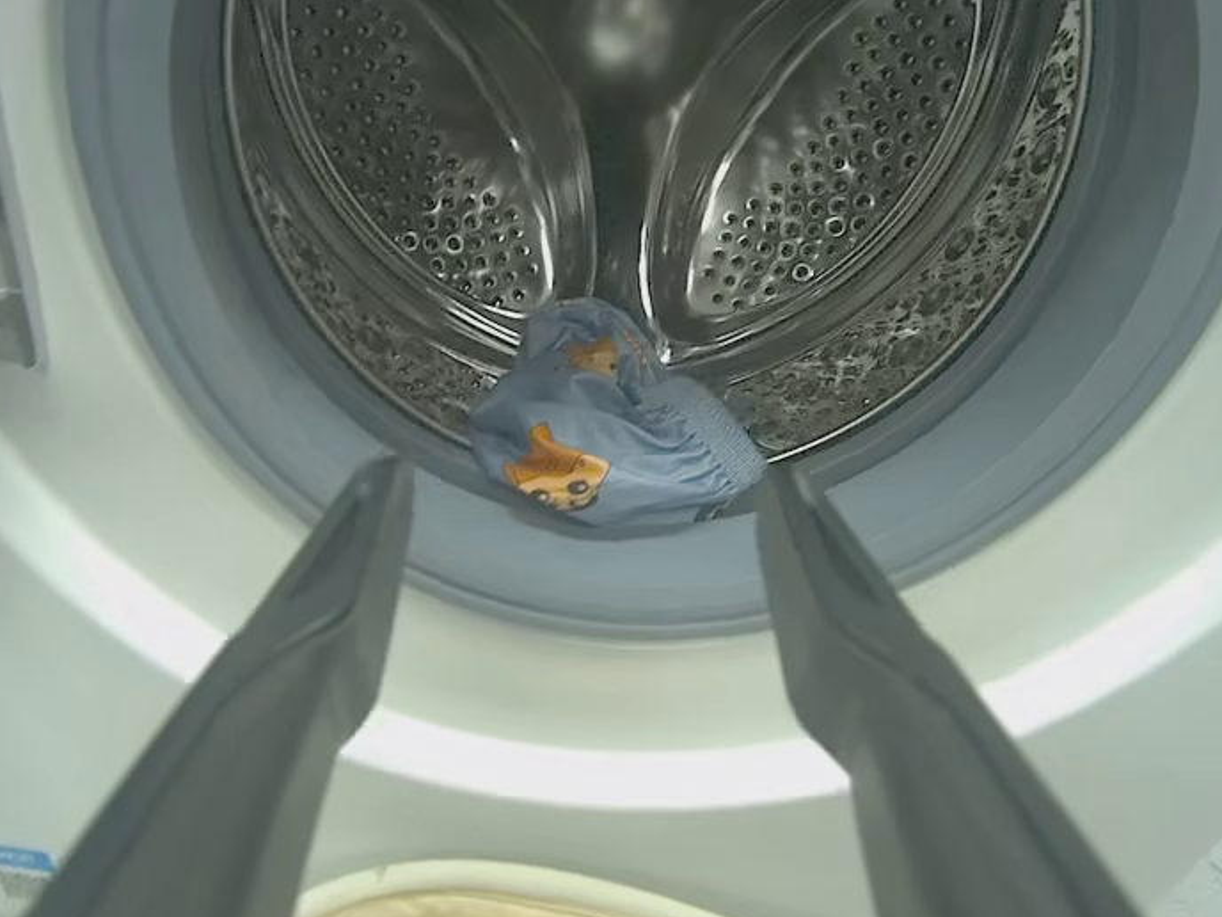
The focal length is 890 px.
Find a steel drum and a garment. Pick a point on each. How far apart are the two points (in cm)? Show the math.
Steel drum: pixel (627, 75), depth ≈ 58.4 cm
Garment: pixel (603, 423), depth ≈ 37.0 cm
Offset across the image ≈ 22.2 cm
Depth offset = 58.4 − 37.0 = 21.4 cm
Distance = √(offset across the image² + depth offset²) = √(22.2² + 21.4²) = 30.8 cm
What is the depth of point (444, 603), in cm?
33.2
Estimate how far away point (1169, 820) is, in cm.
37.0
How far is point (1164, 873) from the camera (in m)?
0.39
